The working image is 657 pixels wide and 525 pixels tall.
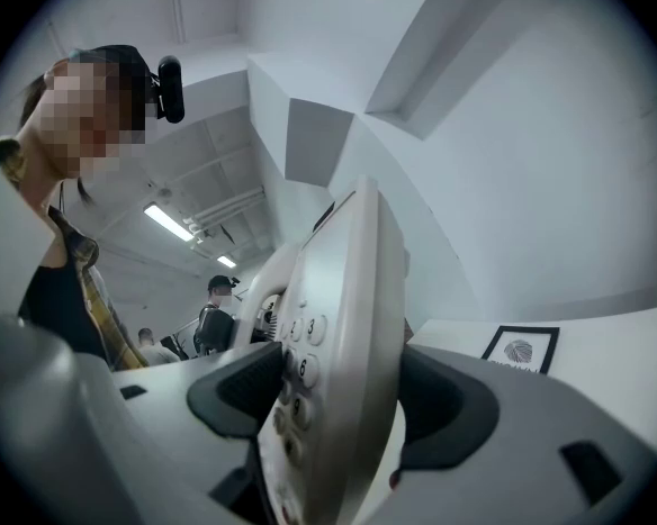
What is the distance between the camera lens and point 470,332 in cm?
37.7

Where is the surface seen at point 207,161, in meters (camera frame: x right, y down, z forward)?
(-1.560, -1.297, 1.730)

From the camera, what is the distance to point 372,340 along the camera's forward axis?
0.224 ft

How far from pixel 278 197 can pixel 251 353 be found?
6.801 feet

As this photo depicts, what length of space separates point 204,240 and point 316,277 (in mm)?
3414

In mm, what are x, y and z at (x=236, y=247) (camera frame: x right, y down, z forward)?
(-2220, -350, 3837)

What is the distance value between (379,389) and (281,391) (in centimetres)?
6.1

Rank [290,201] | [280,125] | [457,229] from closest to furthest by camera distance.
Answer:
[457,229], [280,125], [290,201]

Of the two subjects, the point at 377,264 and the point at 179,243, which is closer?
the point at 377,264

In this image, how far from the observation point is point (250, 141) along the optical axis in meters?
1.816

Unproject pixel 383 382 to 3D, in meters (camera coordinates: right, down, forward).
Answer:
(0.025, 0.055, 0.066)

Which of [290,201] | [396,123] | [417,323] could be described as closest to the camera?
[396,123]

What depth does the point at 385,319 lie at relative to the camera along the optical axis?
0.076m

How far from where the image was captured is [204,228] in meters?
2.323

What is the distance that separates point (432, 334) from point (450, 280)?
19.4 centimetres

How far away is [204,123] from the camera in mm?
1270

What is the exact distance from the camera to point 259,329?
0.210 metres

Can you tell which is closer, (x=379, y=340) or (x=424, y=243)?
(x=379, y=340)

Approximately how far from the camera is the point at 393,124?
1.442 feet

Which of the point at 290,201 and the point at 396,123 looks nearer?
the point at 396,123

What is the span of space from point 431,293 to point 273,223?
2.909 meters

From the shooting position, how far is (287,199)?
1628 mm

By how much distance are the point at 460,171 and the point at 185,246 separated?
446.5 centimetres
